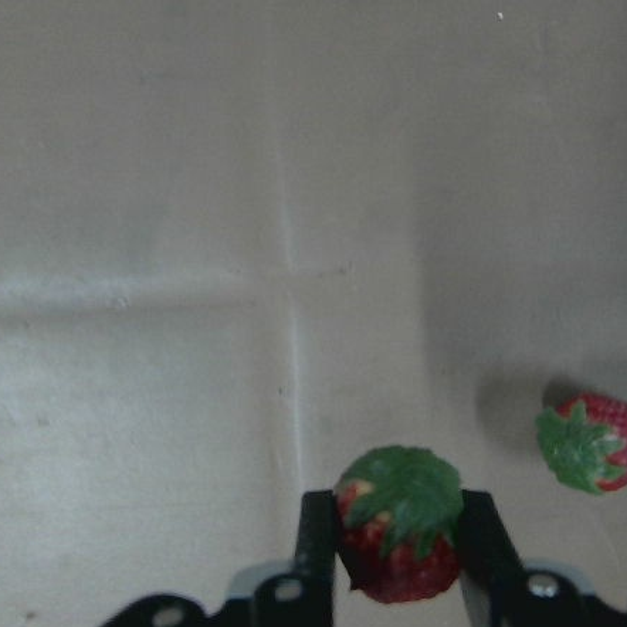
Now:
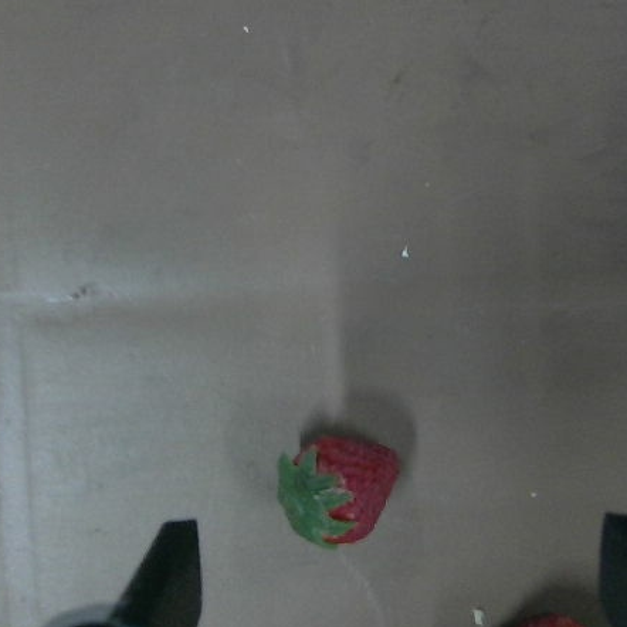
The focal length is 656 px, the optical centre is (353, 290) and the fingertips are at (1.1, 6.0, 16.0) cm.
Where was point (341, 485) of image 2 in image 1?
[614, 433]
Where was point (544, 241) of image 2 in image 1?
out of view
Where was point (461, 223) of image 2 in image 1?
out of view
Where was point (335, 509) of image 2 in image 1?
[611, 455]
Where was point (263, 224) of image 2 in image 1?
[514, 200]
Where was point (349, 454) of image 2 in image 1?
[613, 407]
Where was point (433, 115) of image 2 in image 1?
out of view
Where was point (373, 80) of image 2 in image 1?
[618, 60]
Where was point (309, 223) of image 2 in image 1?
[557, 197]
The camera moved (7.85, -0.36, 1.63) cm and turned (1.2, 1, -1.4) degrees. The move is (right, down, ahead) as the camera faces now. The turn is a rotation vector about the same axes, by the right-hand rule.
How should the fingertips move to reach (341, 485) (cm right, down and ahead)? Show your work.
Match in image 1: (614, 433)
Lens distortion: small
With the camera's turn undone = (614, 433) rotated by (-1.2, -1, 1.4) degrees = (598, 453)
Disparity in x = 598 - 341 = 257 px
Pixels from centre = 598 - 353 = 245 px
Depth = (focal length × move right - pixels from centre × move ahead) / disparity = (656 × 7.85 - 245 × 1.63) / 257 = (5149.6 - 399.35) / 257 = 4750.25 / 257 = 18.5 cm
Right of the camera = (x - centre x) × depth / focal length = (341 - 353) × 18.5 / 656 = -0.3 cm
Down from the camera = (y - centre y) × depth / focal length = (485 - 290) × 18.5 / 656 = 5.5 cm
Offset = (right, down, depth) - fingertips = (-0.3, 5.5, 18.5) - (1.1, 6.0, 16.0) = (-1.4, -0.5, 2.5) cm
Would the fingertips close on that exact spot? no
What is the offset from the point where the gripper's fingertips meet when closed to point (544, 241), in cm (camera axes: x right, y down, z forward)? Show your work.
Match in image 1: out of view, so can't triangulate
Estimated depth ≈ 20.7 cm
Right of the camera = (x - centre x) × depth / focal length = (544 - 353) × 20.7 / 656 = 6.0 cm
Down from the camera = (y - centre y) × depth / focal length = (241 - 290) × 20.7 / 656 = -1.5 cm
Offset = (right, down, depth) - fingertips = (6.0, -1.5, 20.7) - (1.1, 6.0, 16.0) = (4.9, -7.5, 4.7) cm
Would the fingertips close on that exact spot? no
